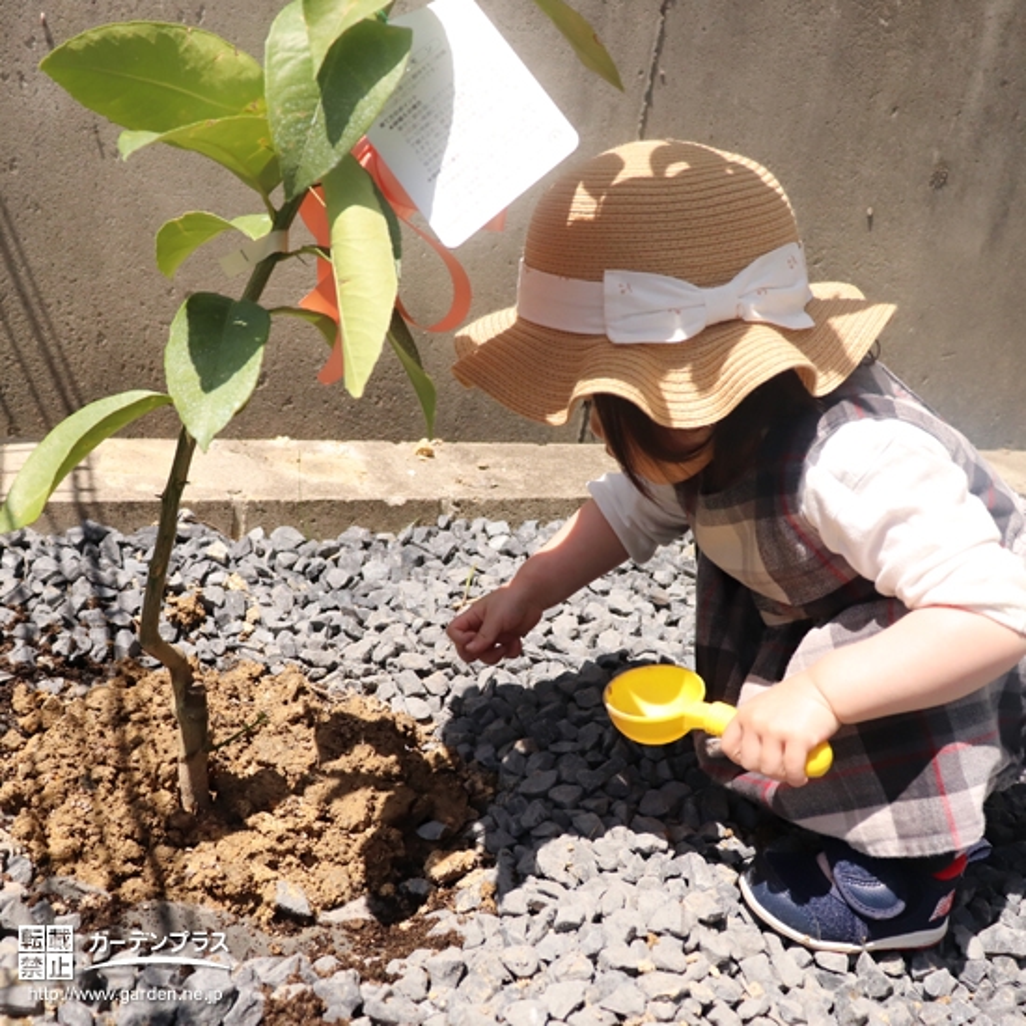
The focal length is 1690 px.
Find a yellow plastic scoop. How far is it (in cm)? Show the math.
Pixel: (678, 709)
Endpoints: (607, 689), (832, 758)
Apparent size = sqrt((832 - 607)^2 + (758 - 689)^2) = 235 px
True size ≈ 16.4 cm
Depth = focal length * true size / apparent size = 1690 * 16.4 / 235 = 117.9 cm
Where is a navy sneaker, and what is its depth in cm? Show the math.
Pixel: (855, 896)
Endpoints: (741, 892), (954, 898)
Apparent size = sqrt((954 - 741)^2 + (898 - 892)^2) = 213 px
True size ≈ 14.3 cm
Depth = focal length * true size / apparent size = 1690 * 14.3 / 213 = 113.5 cm
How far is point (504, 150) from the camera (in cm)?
95.8
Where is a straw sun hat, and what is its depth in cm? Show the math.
Pixel: (663, 293)
Endpoints: (457, 334), (887, 305)
Apparent size = sqrt((887 - 457)^2 + (334 - 305)^2) = 431 px
True size ≈ 27.0 cm
Depth = focal length * true size / apparent size = 1690 * 27.0 / 431 = 105.9 cm
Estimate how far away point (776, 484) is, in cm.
111.2
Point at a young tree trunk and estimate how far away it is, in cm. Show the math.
Pixel: (157, 582)
Endpoints: (185, 806), (297, 196)
Apparent size = sqrt((297 - 185)^2 + (806 - 196)^2) = 620 px
True size ≈ 41.6 cm
Depth = focal length * true size / apparent size = 1690 * 41.6 / 620 = 113.4 cm
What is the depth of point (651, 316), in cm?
104.8
